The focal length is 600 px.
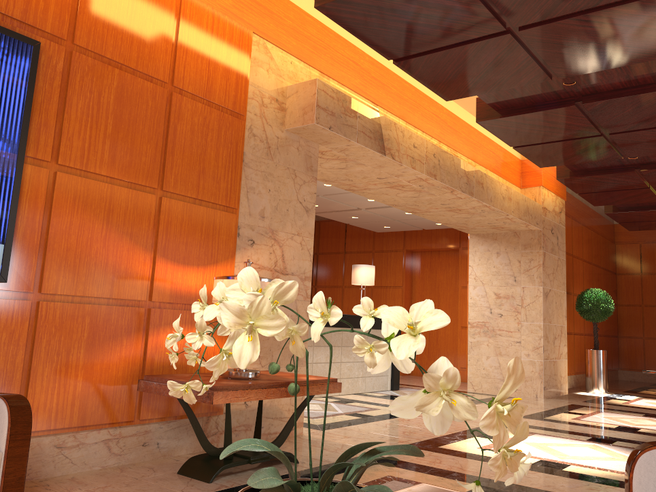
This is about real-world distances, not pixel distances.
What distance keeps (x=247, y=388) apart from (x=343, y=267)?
1043 centimetres

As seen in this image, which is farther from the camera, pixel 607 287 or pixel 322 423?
pixel 607 287

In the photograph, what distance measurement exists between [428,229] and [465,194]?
13.5 ft

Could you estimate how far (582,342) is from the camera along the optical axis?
12.9 meters

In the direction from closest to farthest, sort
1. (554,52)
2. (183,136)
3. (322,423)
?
(183,136), (554,52), (322,423)

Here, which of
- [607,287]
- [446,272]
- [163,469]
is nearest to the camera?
[163,469]

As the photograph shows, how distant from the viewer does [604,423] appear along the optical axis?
24.2 feet

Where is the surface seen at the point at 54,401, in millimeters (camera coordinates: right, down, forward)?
(-1646, 938, 3655)

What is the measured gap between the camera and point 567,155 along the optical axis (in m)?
7.67

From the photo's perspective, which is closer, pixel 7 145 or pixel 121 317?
pixel 7 145

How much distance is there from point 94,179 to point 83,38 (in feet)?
3.01

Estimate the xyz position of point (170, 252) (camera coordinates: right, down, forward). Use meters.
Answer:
(-1.15, 0.05, 4.37)

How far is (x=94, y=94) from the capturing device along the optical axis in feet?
12.9

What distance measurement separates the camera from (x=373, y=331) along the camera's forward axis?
941 cm

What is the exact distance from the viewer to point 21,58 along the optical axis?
11.4 feet

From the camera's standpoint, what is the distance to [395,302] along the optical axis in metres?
13.2

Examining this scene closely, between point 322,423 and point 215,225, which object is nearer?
point 215,225

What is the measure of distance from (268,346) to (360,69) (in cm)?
320

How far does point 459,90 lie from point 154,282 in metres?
3.39

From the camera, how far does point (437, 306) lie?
1295cm

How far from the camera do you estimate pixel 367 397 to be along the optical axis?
8.70 meters

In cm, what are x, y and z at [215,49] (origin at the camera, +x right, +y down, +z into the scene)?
(-91, -158, 478)

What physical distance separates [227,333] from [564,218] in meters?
11.0
